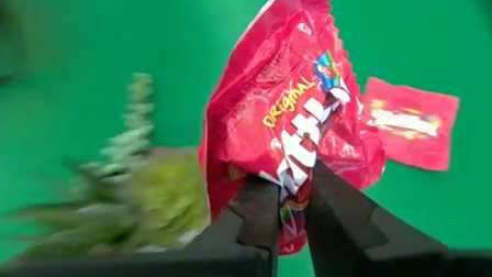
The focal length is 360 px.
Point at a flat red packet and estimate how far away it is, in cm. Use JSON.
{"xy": [411, 122], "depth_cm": 33.3}
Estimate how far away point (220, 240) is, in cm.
6.3
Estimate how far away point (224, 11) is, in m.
0.376
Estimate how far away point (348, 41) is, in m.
0.364
